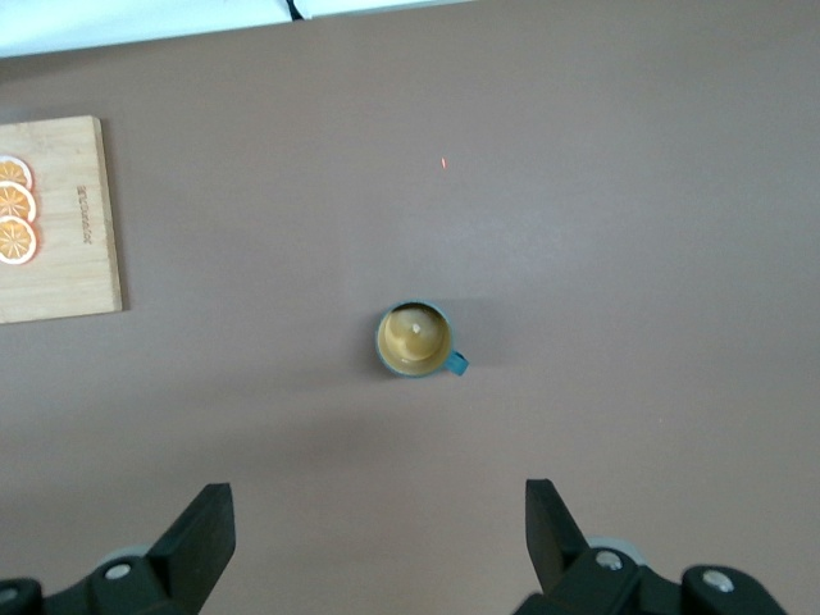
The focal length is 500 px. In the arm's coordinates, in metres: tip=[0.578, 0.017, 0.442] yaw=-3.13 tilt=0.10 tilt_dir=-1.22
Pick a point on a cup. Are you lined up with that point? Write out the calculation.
Cup: pixel (414, 332)
Going straight down, the gripper lands at: (413, 351)
Error right in the image ≈ 0.002 m
Error up in the image ≈ 0.022 m
Image right, in the arm's axes = (cos(yaw), sin(yaw)) = (cos(-3.13), sin(-3.13)) = (-1.000, -0.012)
Image up, in the arm's axes = (-sin(yaw), cos(yaw)) = (0.012, -1.000)
Move = error right · image right + error up · image up = 0.002 · (-1.000, -0.012) + 0.022 · (0.012, -1.000) = (-0.002, -0.022) m
Target = tip + move = (0.578, 0.017) + (-0.002, -0.022) = (0.576, -0.005) m
Length of the move = √((-0.002)² + (-0.022)²) = 0.022 m
Lined up (within 0.02 m)? 0.022 ≥ 0.02, so no
